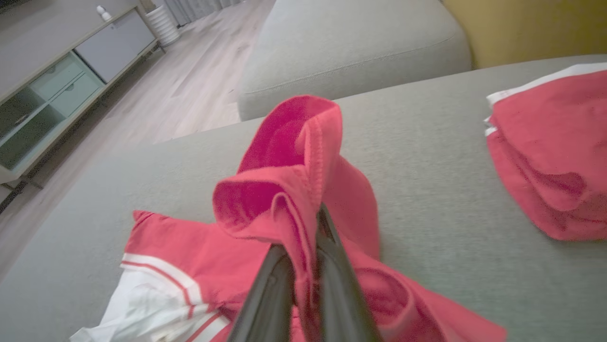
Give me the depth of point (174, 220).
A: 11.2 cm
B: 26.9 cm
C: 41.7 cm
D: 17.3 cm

B

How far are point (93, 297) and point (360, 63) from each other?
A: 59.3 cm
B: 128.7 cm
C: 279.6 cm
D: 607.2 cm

A

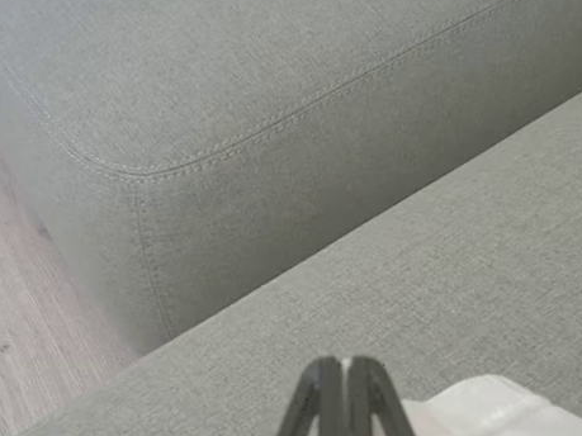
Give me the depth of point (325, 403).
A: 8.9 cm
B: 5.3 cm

A

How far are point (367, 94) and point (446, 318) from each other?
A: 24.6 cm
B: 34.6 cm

A

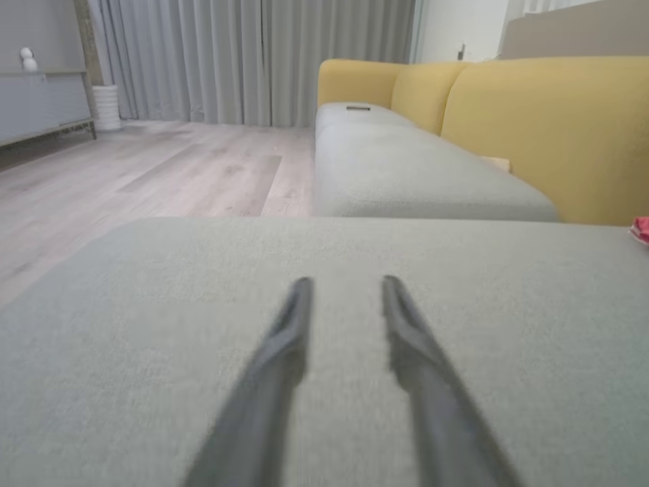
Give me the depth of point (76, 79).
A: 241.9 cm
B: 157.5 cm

A

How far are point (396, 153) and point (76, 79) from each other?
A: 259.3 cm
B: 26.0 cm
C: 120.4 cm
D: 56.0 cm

A

